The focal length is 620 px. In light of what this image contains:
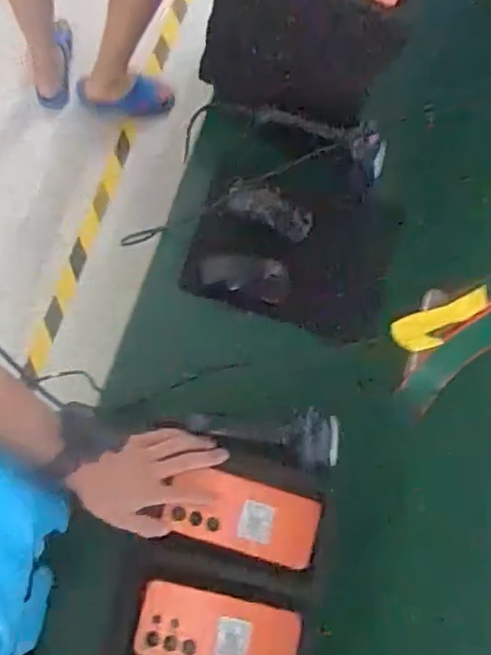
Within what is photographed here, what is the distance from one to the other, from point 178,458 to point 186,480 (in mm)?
25

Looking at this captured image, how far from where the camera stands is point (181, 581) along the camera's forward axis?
0.64 metres

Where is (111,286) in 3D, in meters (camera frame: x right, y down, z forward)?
(-0.312, -0.094, 1.420)

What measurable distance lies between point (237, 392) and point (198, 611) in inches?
9.44

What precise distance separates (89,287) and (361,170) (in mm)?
809

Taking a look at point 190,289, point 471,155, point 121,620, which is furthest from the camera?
point 471,155

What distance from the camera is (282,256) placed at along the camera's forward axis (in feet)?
2.52

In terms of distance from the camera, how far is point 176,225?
0.76 meters

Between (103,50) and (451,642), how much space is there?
1.44 metres

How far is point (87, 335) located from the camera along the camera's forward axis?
139.2 cm

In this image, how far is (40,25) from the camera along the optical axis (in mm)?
1538

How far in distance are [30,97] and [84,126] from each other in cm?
17.3

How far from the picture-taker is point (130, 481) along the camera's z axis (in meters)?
0.61

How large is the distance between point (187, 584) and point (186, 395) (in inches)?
8.07

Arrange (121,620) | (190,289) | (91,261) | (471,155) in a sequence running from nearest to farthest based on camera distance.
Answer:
(121,620), (190,289), (471,155), (91,261)

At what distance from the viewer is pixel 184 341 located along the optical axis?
72.4 cm

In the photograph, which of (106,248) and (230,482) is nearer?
(230,482)

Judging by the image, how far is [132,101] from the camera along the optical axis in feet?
4.97

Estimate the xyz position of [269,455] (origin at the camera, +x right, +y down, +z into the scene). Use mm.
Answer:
(26, 141, 679)

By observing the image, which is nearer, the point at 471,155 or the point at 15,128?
the point at 471,155

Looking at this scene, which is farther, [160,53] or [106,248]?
[160,53]

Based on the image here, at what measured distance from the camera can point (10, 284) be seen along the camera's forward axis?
1.43 m

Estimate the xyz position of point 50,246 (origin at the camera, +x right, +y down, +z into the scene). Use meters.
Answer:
(-0.464, -0.192, 1.452)
